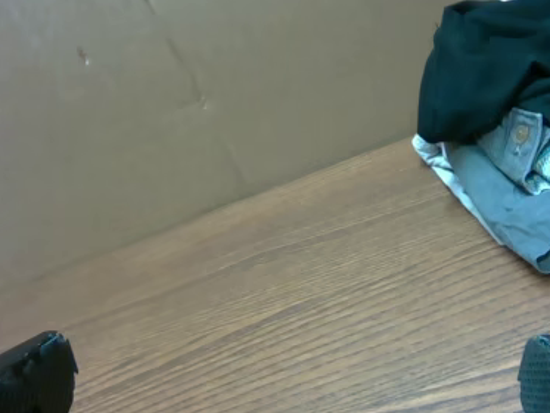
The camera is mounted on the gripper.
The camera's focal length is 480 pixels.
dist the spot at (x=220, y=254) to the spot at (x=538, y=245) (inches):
13.4
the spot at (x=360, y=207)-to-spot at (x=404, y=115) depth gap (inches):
3.9
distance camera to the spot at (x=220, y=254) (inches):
21.8
